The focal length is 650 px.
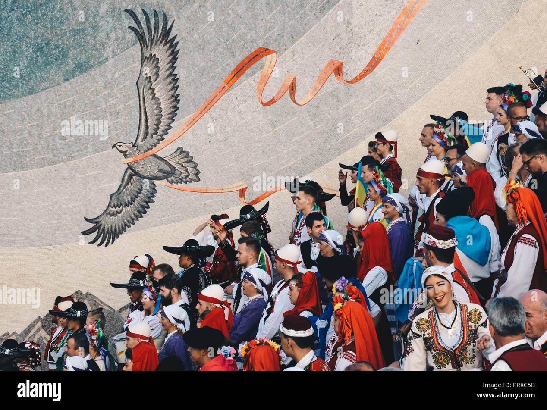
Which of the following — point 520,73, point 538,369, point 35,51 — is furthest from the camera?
point 35,51

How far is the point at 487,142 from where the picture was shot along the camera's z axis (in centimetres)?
824

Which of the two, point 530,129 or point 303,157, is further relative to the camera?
point 303,157

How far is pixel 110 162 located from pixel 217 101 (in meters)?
2.33

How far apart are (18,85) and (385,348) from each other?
376 inches

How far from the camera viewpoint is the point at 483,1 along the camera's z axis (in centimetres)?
1090

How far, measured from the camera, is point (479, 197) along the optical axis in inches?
265

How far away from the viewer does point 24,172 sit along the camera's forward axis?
41.1 feet

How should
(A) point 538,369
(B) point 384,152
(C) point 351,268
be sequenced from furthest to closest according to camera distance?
1. (B) point 384,152
2. (C) point 351,268
3. (A) point 538,369

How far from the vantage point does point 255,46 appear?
11595mm

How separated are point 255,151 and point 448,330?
24.7ft

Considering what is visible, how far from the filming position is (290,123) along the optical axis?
1149 cm

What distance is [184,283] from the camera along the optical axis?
25.0ft

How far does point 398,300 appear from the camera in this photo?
6.27 meters

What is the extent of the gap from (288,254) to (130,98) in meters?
6.52

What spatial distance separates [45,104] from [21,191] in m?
1.74

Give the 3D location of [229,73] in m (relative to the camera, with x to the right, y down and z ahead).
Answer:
(-0.80, -2.40, 11.75)

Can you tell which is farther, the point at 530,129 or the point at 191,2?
the point at 191,2

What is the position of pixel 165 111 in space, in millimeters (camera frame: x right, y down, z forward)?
(-1991, -1717, 11914)

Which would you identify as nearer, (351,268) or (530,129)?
(351,268)

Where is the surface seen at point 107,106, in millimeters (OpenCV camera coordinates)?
(-3107, -1842, 12114)

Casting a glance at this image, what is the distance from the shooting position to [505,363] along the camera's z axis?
12.6 ft
